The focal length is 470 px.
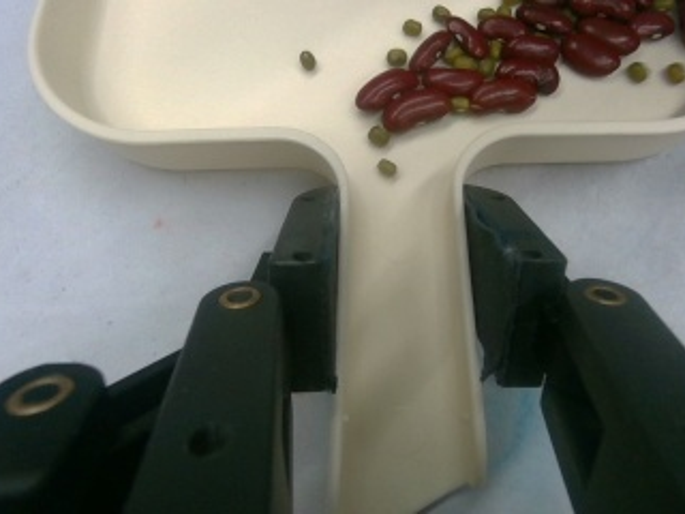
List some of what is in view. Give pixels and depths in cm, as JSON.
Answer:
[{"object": "dustpan", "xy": [221, 65], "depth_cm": 12.5}]

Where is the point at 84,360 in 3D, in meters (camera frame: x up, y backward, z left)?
(-0.025, -0.113, 0.061)

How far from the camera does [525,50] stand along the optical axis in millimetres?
111

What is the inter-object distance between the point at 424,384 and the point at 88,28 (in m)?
0.12

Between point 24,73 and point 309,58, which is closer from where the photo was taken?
point 309,58

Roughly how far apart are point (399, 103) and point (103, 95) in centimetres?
7.6

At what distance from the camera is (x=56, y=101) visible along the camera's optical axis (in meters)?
0.10

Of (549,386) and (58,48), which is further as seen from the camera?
(58,48)

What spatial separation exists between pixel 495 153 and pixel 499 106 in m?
0.02

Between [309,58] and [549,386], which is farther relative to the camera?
[309,58]

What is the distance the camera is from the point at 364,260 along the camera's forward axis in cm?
10.3

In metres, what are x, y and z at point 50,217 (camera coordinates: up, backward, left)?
(0.010, -0.126, 0.076)

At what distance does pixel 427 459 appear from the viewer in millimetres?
90

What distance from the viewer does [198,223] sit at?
0.395 feet

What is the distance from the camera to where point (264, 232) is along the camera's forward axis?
11.8 cm

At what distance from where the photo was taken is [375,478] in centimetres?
8.9

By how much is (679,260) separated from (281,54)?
0.369ft

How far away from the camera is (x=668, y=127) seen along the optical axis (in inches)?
3.46
